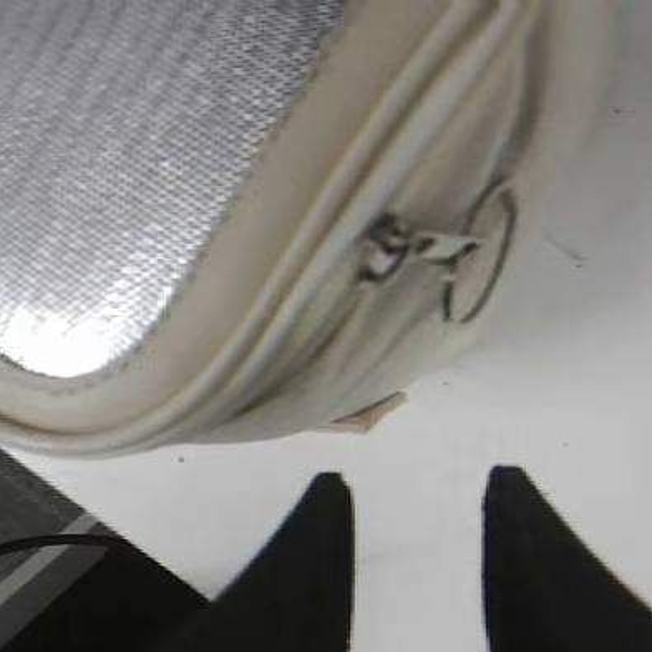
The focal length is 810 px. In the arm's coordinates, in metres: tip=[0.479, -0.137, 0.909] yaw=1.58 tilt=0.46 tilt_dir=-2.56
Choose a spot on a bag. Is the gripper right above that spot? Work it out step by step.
Bag: pixel (199, 219)
Spot straight below the gripper: (520, 432)
Gap right in the image ≈ -0.033 m
Gap up in the image ≈ 0.047 m
Image right, in the arm's axes = (cos(yaw), sin(yaw)) = (cos(1.58), sin(1.58)) = (-0.009, 1.000)
Image up, in the arm's axes = (-sin(yaw), cos(yaw)) = (-1.000, -0.009)
Move = gap right * image right + gap up * image up = -0.033 * (-0.009, 1.000) + 0.047 * (-1.000, -0.009) = (-0.047, -0.033) m
New position = tip + move = (0.479, -0.137) + (-0.047, -0.033) = (0.432, -0.170) m
Distance to move = sqrt((-0.047)^2 + (-0.033)^2) = 0.057 m
Lined up (within 0.02 m)? 0.057 >= 0.02, so no
